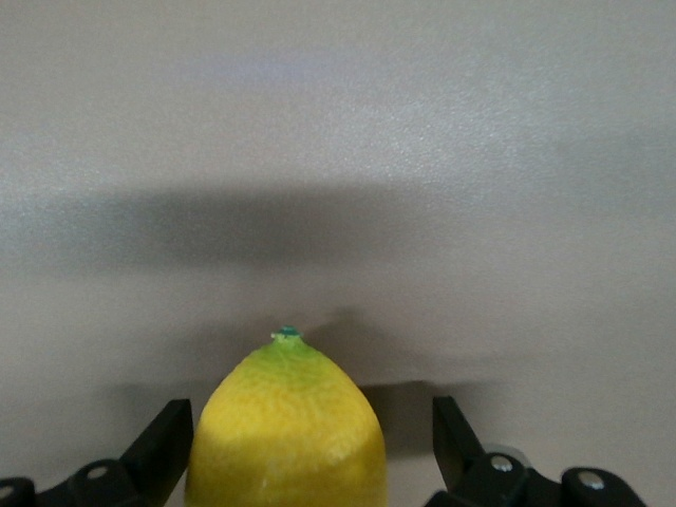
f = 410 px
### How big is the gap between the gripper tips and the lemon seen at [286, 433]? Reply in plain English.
Distance is 5.9 cm.

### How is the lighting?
The lighting is dim and uneven, with soft shadows across the surface.

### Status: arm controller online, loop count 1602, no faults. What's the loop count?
1602

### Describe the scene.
A yellow lemon with a greenish tip sits at the bottom of the view, between two black gripper fingers. Behind it is a plain greyish surface with soft shadows and a faint sheen.

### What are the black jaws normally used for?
They are used for gripping and holding objects.

